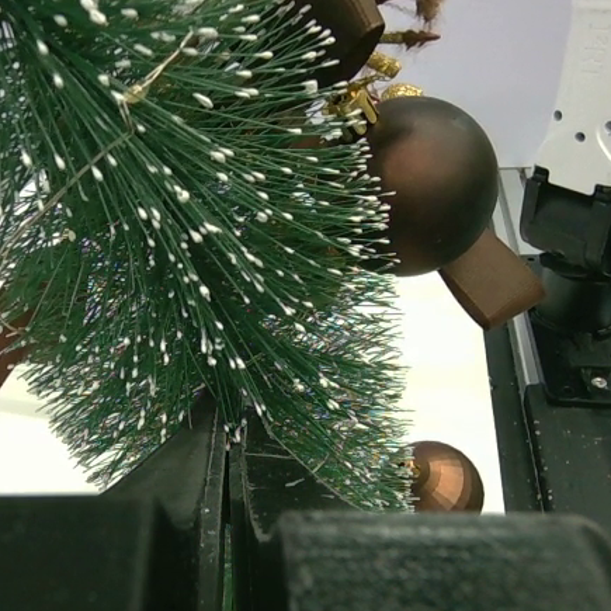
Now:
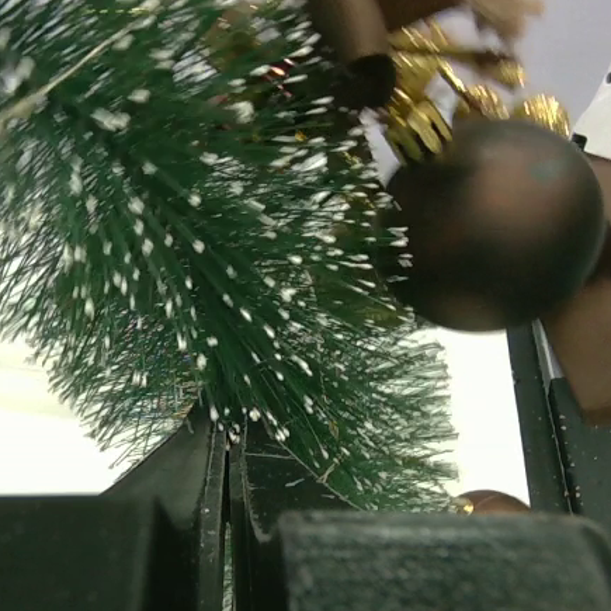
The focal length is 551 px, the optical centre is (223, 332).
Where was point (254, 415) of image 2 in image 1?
moved
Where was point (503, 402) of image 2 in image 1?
[480, 407]
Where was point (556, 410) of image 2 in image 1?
[531, 416]
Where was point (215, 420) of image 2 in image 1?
moved
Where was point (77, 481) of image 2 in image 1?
[59, 480]
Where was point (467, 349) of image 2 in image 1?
[446, 355]
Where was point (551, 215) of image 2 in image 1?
moved
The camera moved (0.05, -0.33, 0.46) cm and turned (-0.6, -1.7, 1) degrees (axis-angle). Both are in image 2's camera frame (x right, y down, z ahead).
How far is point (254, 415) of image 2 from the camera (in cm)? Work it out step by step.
Same point in image 1: it moved, so can't triangulate
Estimated depth ≈ 11.5 cm
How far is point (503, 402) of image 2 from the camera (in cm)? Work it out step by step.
Same point in image 1: (480, 407)
Lens distortion: small
With the camera's turn undone = (480, 407) rotated by (0.6, 1.7, -1) degrees = (501, 397)
Parallax in y = 397 - 402 = -5 px, too small to triangulate
Estimated depth ≈ 42.0 cm
